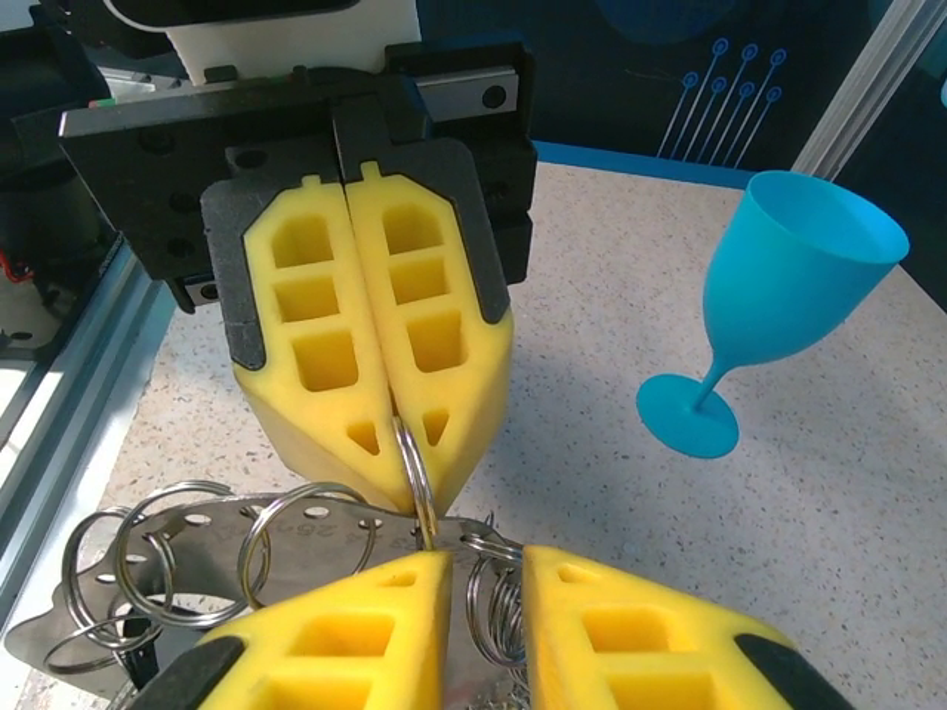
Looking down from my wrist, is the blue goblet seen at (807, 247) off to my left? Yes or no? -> no
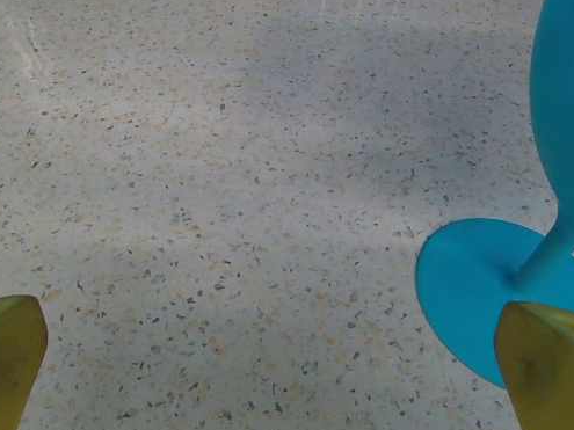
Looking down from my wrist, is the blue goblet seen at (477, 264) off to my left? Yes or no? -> no
